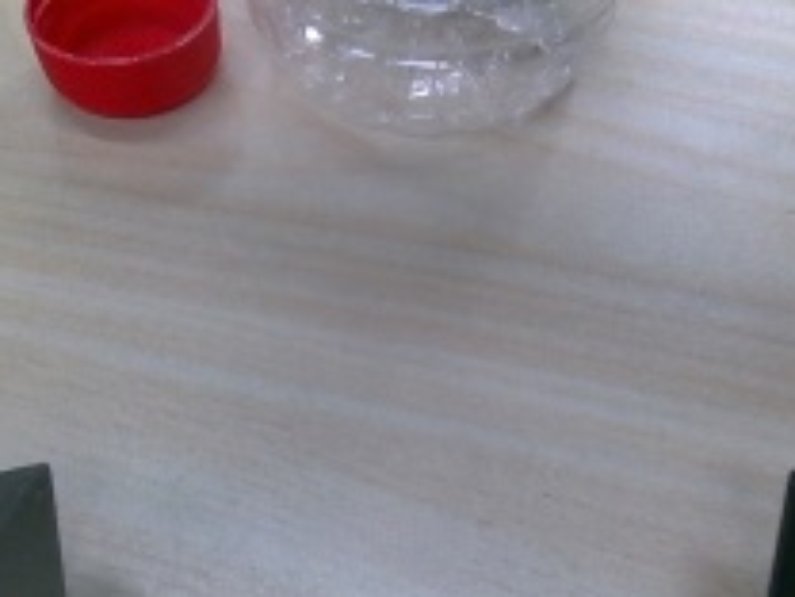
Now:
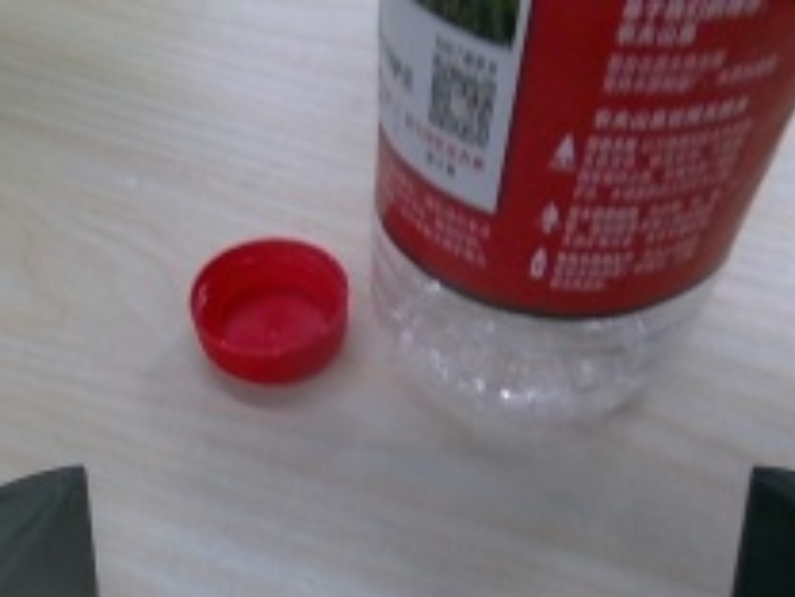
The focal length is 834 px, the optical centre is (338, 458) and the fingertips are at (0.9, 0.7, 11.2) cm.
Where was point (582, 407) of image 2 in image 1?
[499, 112]
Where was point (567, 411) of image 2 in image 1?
[482, 117]
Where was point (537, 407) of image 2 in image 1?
[447, 115]
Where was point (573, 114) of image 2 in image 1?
out of view
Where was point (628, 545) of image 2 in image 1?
[567, 248]
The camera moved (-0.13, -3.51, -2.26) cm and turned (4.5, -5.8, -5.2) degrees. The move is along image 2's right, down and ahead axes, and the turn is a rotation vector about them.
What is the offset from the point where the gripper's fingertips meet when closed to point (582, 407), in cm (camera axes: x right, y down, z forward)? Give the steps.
In image 1: (499, 112)
Lens distortion: small
Without the rotation = (499, 112) rotated by (-4.5, 5.8, 5.2) degrees = (611, 198)
Shift in y = 198 − 407 = -209 px
Pixels from centre = 198 − 458 = -260 px
Depth = (focal length × move down − pixels from centre × move ahead) / shift = (834 × (-3.51) − (-260) × (-2.26)) / (-209) = (-2927.34 − 587.6) / (-209) = -3514.94 / (-209) = 16.8 cm
Right of the camera = (x − centre x) × depth / focal length = (582 − 338) × 16.8 / 834 = 4.9 cm
Down from the camera = (y − centre y) × depth / focal length = (407 − 458) × 16.8 / 834 = -1.0 cm
Offset = (right, down, depth) − fingertips = (4.9, -1.0, 16.8) − (0.9, 0.7, 11.2) = (4.0, -1.7, 5.6) cm
If I closed now, would that point be between the fingertips? no
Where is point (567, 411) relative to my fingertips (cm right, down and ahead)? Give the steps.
In image 1: (482, 117)
Lens distortion: small
Without the rotation = (482, 117) rotated by (-4.5, 5.8, 5.2) degrees = (593, 202)
Shift in y = 202 − 411 = -209 px
Pixels from centre = 202 − 458 = -256 px
Depth = (focal length × move down − pixels from centre × move ahead) / shift = (834 × (-3.51) − (-256) × (-2.26)) / (-209) = (-2927.34 − 578.56) / (-209) = -3505.9 / (-209) = 16.8 cm
Right of the camera = (x − centre x) × depth / focal length = (567 − 338) × 16.8 / 834 = 4.6 cm
Down from the camera = (y − centre y) × depth / focal length = (411 − 458) × 16.8 / 834 = -0.9 cm
Offset = (right, down, depth) − fingertips = (4.6, -0.9, 16.8) − (0.9, 0.7, 11.2) = (3.7, -1.6, 5.6) cm
If I closed now, would that point be between the fingertips? no
